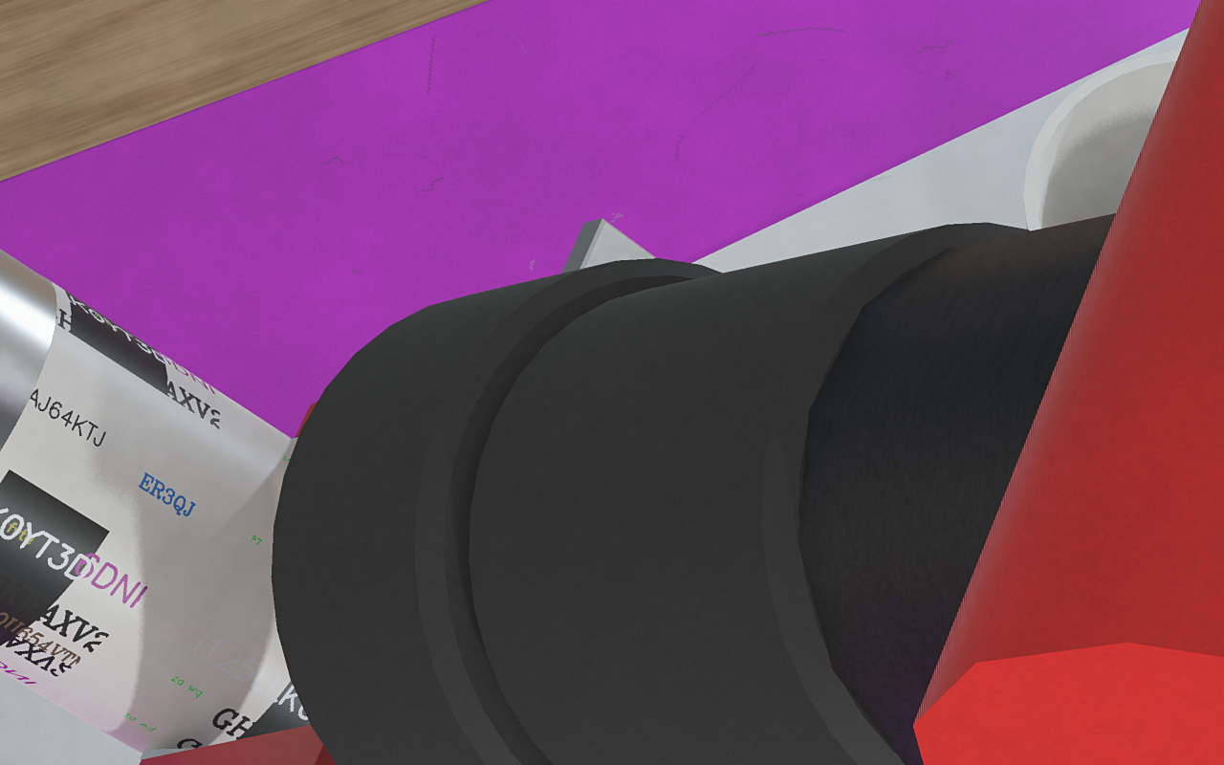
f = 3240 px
- I want to know how far the surface at (x=531, y=748) is from the camera. No need to be exact. Tell me briefly.
- That's 427 mm.
- I want to know how far the surface at (x=1034, y=164) is from the camera. No need to be exact. Tell me briefly.
- That's 785 mm.
- I want to know how far the surface at (x=986, y=111) is from the camera. No need to be exact. Tell me briefly.
- That's 895 mm.
- I want to know how far the surface at (x=403, y=308) is from the camera. No need to be exact. Tell me briefly.
- That's 865 mm.
- I want to know how far the surface at (x=787, y=34) is from the camera. No need to be exact. Tell me briefly.
- That's 907 mm.
- I want to know how far the surface at (x=793, y=234) is from the camera. No need to be exact. Tell me briefly.
- That's 875 mm.
- Distance of the surface at (x=30, y=601) from the lens? No need to be exact. Tell me briefly.
- The surface at (x=30, y=601) sits about 511 mm away.
- The surface at (x=1034, y=164) and the surface at (x=787, y=34): distance? No need to be exact. Tell me briefly.
- I'd say 140 mm.
